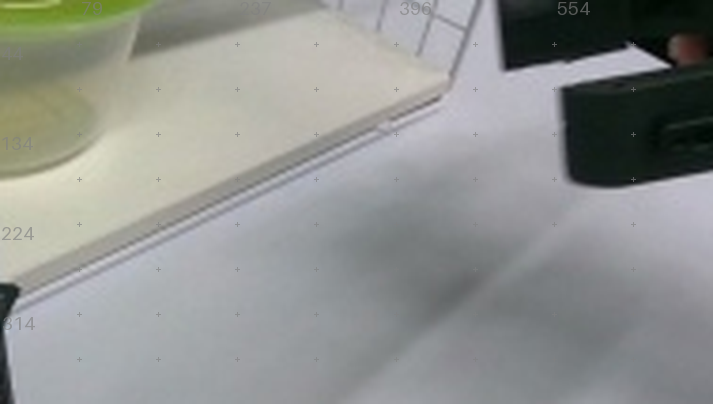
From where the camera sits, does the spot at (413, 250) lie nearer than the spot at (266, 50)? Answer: Yes
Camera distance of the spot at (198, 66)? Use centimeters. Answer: 34.3
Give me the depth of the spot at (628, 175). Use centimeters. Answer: 18.3
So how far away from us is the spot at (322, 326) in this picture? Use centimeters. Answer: 25.9
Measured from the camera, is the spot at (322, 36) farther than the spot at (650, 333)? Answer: Yes
